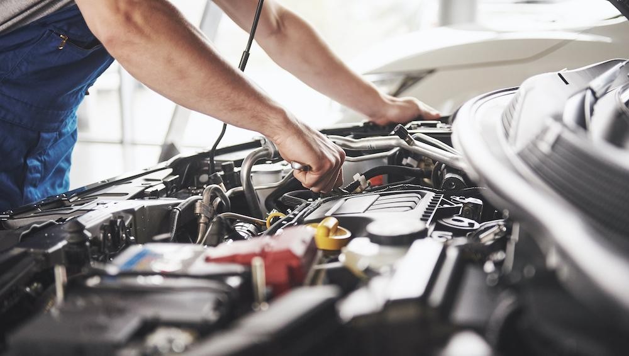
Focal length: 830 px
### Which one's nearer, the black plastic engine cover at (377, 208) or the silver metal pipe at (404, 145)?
the black plastic engine cover

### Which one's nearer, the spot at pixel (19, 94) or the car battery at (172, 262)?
the car battery at (172, 262)

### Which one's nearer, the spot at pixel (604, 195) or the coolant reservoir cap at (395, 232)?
the spot at pixel (604, 195)

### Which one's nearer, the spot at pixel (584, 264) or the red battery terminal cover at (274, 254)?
the spot at pixel (584, 264)

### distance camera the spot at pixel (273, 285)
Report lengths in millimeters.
915 mm

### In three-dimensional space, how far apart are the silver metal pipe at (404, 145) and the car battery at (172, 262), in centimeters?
58.2 cm

